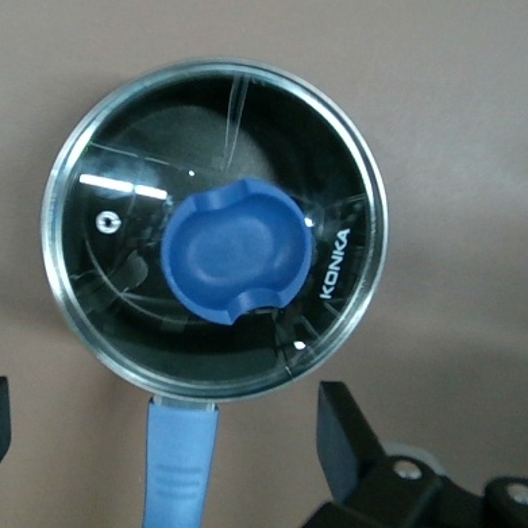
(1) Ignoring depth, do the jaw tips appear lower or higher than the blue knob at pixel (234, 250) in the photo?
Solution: Lower.
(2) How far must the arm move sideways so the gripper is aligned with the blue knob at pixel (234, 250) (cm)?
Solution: 2.5 centimeters right.
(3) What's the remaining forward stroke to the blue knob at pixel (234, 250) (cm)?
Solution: 5.3 centimeters.
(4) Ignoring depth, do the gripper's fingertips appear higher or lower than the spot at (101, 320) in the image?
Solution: Lower.
